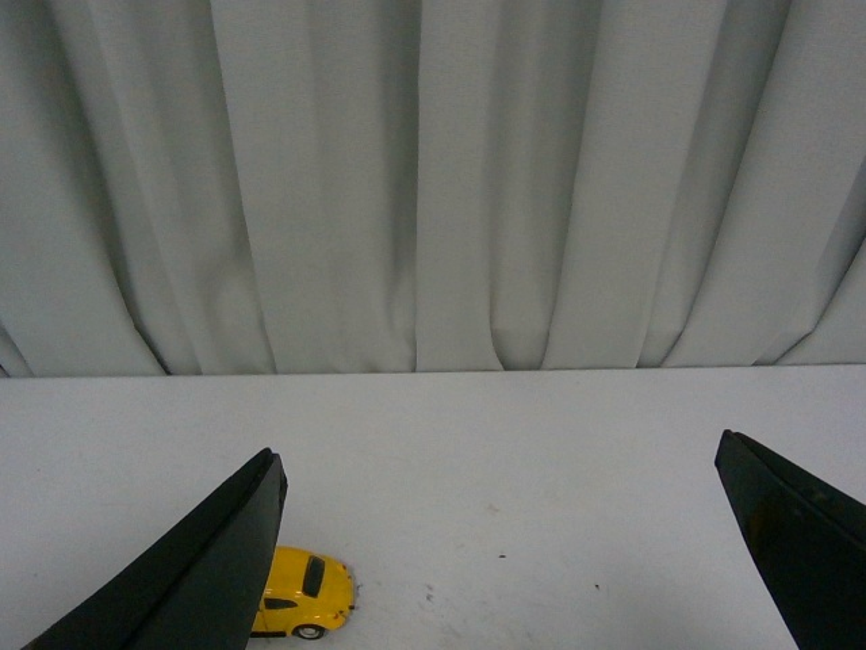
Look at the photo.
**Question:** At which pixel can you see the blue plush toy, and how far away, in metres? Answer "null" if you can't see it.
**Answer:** null

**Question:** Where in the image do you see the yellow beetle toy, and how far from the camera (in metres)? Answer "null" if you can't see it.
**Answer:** 305,592, 0.32 m

